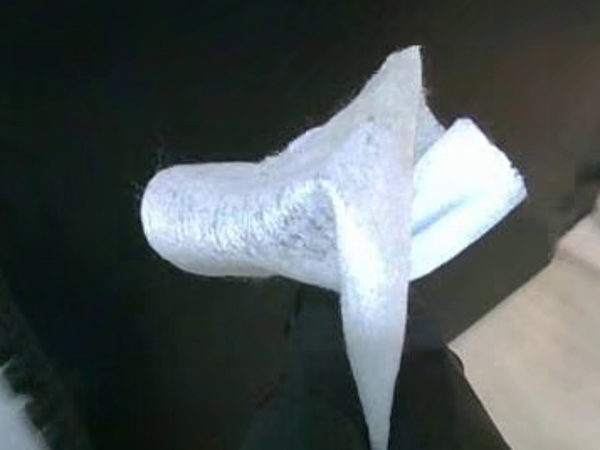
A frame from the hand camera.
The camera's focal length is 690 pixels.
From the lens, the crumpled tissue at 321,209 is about 2.9 in away.
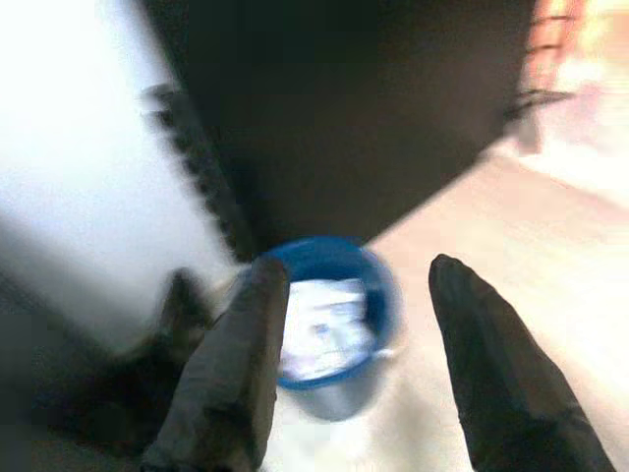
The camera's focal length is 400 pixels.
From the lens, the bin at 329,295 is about 30.6 in away.
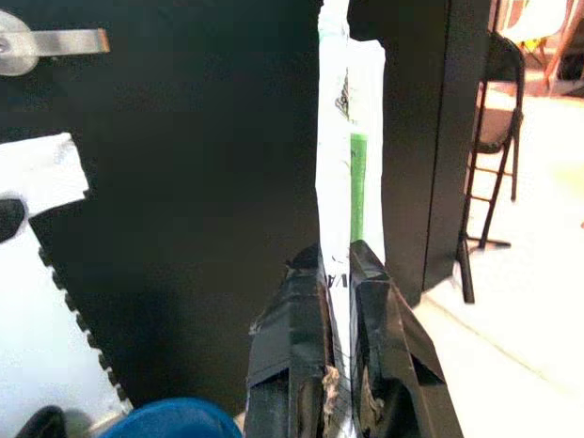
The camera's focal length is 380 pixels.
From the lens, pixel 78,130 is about 19.6 in away.
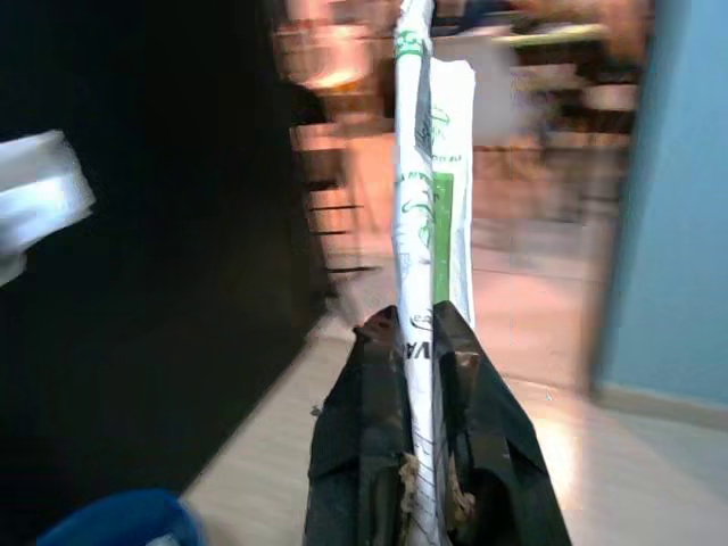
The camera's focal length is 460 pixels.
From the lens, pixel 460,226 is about 6.5 in away.
